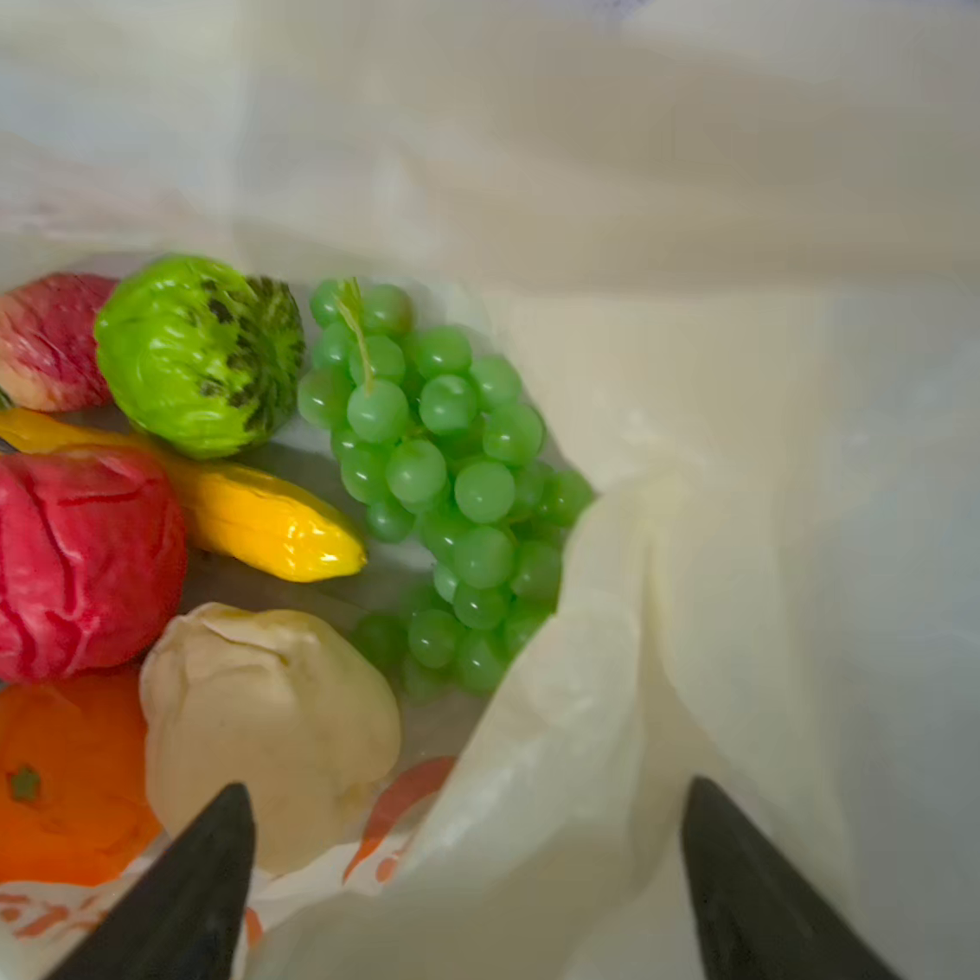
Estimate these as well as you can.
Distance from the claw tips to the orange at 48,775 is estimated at 15 cm.
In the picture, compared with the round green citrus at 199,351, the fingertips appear lower.
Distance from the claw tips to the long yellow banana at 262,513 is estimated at 13 cm.
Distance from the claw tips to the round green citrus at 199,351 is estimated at 15 cm.
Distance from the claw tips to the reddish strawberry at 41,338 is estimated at 21 cm.
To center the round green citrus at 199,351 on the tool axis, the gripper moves 9 cm to the left and 4 cm up.
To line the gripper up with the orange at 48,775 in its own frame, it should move 13 cm to the left and 6 cm down.
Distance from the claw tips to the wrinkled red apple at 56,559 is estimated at 14 cm.
